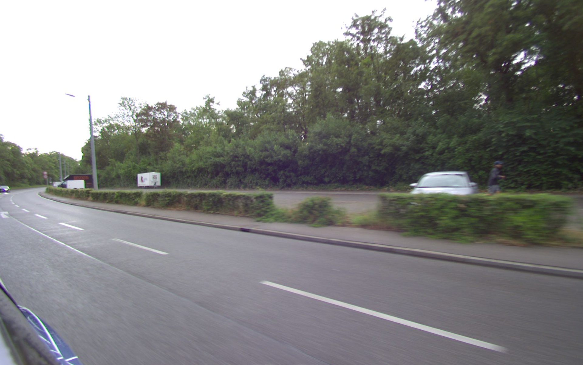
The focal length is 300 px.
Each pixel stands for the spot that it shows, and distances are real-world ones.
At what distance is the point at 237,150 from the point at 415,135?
23279mm

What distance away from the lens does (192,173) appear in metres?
47.3

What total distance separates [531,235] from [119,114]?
6967 cm

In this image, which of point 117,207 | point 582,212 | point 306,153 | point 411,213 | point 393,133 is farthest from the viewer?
point 306,153

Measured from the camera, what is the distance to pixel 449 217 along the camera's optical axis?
281 inches

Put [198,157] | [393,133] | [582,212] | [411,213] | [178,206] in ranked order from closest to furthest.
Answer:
[582,212] → [411,213] → [178,206] → [393,133] → [198,157]

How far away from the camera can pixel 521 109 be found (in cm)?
1983

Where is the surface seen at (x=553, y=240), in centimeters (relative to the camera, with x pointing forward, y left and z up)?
(592, -521, -111)

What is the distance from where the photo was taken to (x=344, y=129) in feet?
92.6

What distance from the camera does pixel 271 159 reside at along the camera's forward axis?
33.9 m

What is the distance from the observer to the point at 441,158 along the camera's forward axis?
22322 mm

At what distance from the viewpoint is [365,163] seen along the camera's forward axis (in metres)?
26.3

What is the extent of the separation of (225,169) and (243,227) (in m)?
30.7

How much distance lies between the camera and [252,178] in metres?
36.6

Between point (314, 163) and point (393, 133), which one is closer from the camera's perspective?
point (393, 133)

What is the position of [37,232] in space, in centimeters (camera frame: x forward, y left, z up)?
(1019, 839, -166)

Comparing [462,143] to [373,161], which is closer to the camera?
[462,143]

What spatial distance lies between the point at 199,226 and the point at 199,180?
36927mm

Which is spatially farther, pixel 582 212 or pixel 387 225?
pixel 387 225

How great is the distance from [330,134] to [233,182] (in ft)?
51.2

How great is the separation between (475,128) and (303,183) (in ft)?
60.9

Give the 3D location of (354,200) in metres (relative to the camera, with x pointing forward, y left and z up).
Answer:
(16.98, -3.80, -1.05)

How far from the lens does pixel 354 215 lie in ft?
29.9
